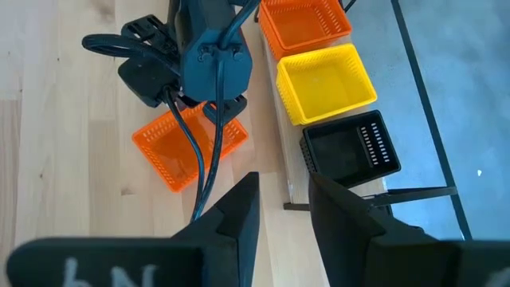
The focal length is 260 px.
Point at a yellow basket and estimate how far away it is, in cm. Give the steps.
Pixel: (324, 86)
Opposite edges: (281, 95), (363, 68)
Size in pixels = sqrt((363 - 281)**2 + (95 - 68)**2) = 86 px
Physical size ~ 15.8 cm
Depth = focal length * physical size / size in pixels = 260 * 15.8 / 86 = 47.8 cm
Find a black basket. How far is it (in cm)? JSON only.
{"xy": [349, 154], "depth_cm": 49.1}
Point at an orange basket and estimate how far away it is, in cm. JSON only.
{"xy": [160, 139], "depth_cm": 45.6}
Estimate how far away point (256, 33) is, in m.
0.56
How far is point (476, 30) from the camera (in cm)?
202.1
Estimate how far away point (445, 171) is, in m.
1.64
